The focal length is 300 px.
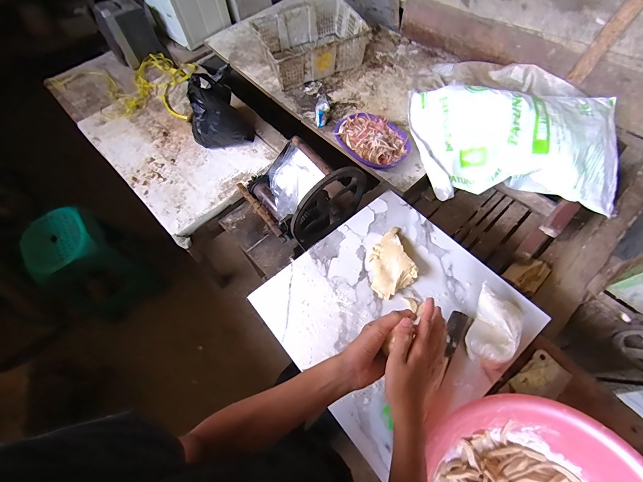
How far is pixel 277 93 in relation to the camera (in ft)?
4.638

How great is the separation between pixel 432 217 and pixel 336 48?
0.874 m

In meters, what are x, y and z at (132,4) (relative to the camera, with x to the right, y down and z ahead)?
(-0.981, -1.226, 1.553)

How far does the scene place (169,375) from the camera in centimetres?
151.8

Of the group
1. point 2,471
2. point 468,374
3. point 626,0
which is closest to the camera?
point 2,471

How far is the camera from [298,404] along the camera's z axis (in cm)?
40.5

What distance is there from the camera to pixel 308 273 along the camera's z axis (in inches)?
29.67

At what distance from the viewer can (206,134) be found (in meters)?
1.235

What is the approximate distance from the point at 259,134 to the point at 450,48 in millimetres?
1042

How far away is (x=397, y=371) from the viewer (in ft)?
1.349

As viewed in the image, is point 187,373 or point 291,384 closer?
point 291,384

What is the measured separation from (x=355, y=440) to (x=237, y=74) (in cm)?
131.5

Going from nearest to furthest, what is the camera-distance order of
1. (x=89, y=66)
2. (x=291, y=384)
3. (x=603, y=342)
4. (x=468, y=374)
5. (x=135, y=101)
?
1. (x=291, y=384)
2. (x=468, y=374)
3. (x=603, y=342)
4. (x=135, y=101)
5. (x=89, y=66)

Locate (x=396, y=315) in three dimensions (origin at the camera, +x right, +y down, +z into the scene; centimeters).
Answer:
(11.3, 11.2, 45.1)

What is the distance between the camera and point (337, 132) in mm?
1179

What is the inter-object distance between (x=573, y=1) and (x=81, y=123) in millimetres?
2102

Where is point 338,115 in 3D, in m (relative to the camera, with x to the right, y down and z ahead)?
(0.075, -0.561, 1.334)

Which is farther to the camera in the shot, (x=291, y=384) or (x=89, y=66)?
(x=89, y=66)

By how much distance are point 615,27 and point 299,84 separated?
1207 millimetres

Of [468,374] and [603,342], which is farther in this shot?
[603,342]

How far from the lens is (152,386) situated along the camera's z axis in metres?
1.493

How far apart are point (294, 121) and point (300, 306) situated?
92.6 cm

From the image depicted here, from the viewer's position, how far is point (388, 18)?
5.458 feet
